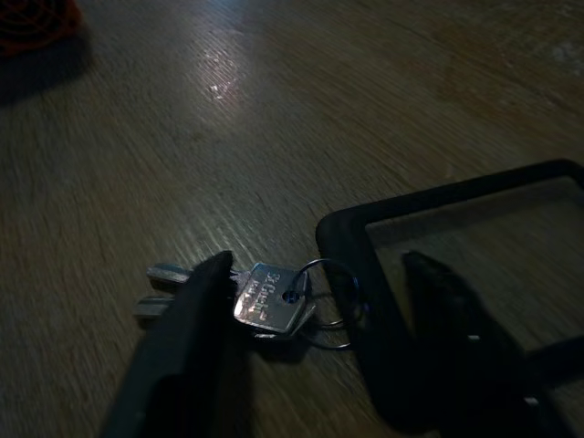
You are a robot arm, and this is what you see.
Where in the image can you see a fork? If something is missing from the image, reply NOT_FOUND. NOT_FOUND
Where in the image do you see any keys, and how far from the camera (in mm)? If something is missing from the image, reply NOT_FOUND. [265, 299], 111 mm
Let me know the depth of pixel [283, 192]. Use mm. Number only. 145
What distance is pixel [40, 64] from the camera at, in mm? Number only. 214
